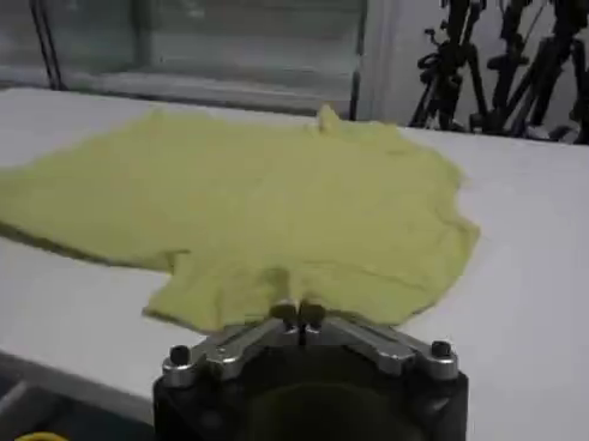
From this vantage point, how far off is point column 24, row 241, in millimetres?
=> Around 340 mm
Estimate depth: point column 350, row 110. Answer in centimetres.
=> Around 103 cm
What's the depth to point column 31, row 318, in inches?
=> Around 10 in
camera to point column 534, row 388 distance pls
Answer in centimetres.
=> Around 23 cm
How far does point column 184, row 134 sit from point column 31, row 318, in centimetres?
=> Around 40 cm
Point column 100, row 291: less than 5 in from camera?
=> No
